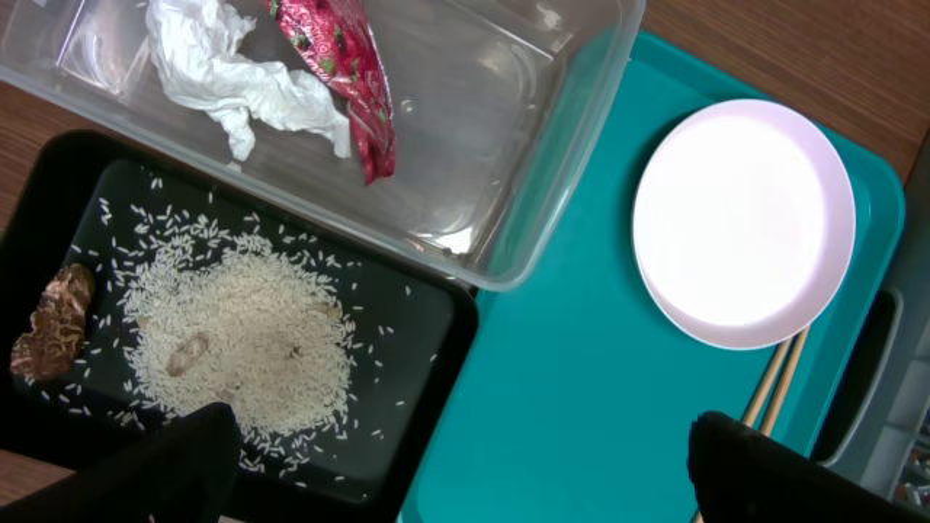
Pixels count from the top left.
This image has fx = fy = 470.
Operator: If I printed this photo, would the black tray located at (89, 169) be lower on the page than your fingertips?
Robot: No
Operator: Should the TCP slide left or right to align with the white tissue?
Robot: left
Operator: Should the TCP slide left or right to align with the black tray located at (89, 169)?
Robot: left
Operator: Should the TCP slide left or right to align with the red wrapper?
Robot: left
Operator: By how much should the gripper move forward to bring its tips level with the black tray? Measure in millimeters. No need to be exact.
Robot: 217
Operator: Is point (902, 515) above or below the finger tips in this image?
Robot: Below
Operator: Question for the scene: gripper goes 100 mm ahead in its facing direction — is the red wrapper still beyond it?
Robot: Yes
